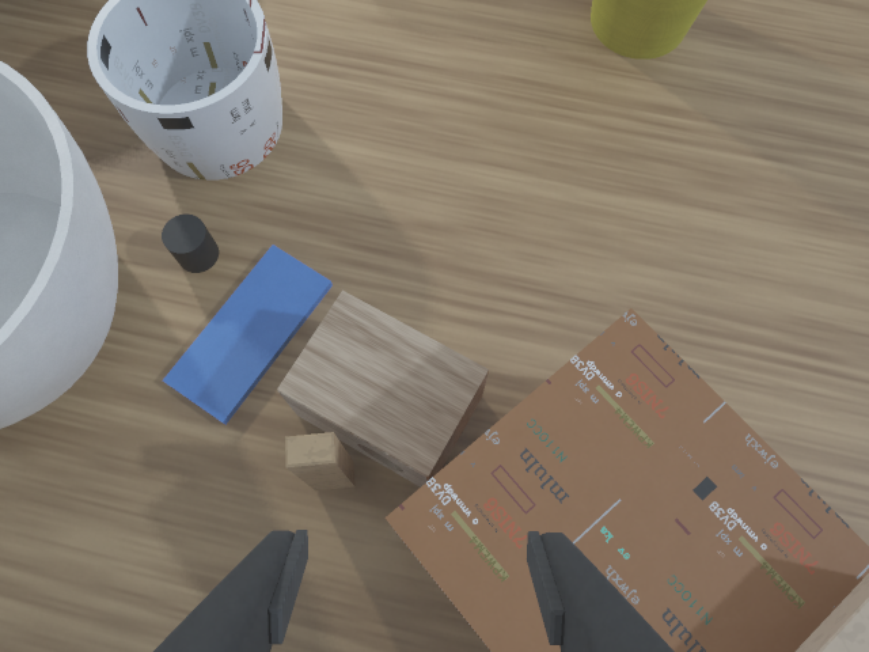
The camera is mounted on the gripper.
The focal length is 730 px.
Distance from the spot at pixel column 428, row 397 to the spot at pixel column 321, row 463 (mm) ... 46
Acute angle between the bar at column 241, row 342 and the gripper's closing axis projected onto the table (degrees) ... 57
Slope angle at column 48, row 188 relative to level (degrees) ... 67
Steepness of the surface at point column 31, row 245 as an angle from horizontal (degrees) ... 0
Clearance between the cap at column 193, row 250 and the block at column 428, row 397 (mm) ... 67
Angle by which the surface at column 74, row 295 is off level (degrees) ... 85
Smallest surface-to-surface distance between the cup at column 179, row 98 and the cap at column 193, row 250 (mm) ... 24
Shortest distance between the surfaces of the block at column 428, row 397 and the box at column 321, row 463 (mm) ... 4
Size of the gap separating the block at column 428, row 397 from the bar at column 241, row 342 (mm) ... 18
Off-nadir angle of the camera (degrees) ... 19
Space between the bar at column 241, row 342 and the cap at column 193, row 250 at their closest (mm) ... 17
